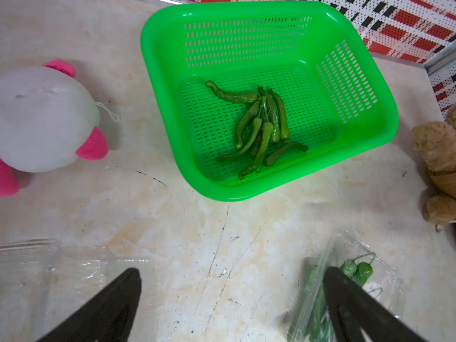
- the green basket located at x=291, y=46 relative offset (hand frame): 13cm right, then 12cm up, then 40cm forward
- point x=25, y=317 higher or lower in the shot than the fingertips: lower
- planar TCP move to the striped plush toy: 21cm left, then 3cm up
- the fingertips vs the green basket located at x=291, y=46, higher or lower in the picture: lower
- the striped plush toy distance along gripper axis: 14cm
